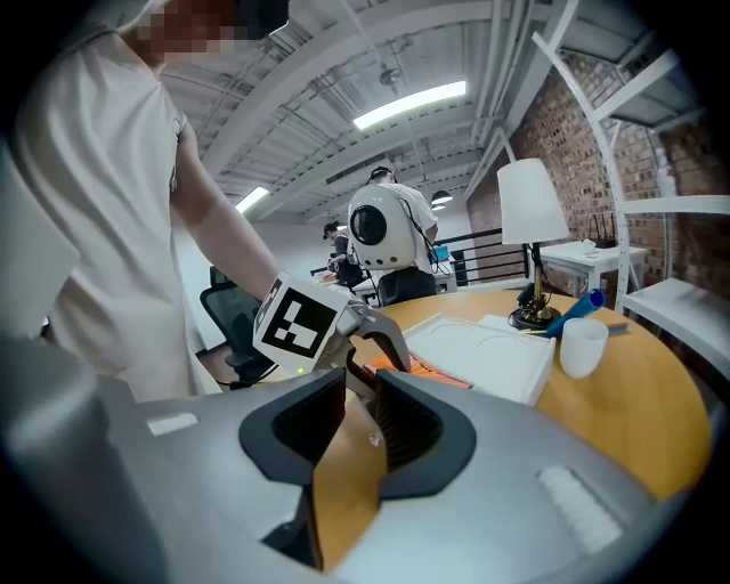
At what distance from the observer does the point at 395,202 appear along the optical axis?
2.076 ft

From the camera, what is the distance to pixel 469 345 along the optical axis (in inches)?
12.04

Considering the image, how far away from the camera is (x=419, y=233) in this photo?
76.2cm

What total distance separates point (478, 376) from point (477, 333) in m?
0.15

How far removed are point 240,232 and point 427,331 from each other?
0.45m

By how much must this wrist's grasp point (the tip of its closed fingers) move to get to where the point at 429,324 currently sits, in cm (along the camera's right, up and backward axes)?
(18.8, -4.8, -35.7)

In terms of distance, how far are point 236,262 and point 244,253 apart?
0.064ft

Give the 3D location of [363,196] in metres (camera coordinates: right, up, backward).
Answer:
(-0.008, 0.359, -0.627)

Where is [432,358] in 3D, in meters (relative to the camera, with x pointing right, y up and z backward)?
(0.125, -0.130, -0.295)

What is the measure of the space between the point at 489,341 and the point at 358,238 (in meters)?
0.56

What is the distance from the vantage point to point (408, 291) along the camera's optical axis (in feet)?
2.67

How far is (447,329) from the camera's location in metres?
0.41

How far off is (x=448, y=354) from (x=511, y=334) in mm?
145

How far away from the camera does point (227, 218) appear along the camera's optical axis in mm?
211

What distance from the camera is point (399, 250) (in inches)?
26.64

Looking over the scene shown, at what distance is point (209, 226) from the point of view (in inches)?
7.80

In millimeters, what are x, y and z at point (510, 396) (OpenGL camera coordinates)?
(181, -134, -156)

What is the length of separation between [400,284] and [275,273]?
2.122 ft

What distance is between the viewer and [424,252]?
0.80m
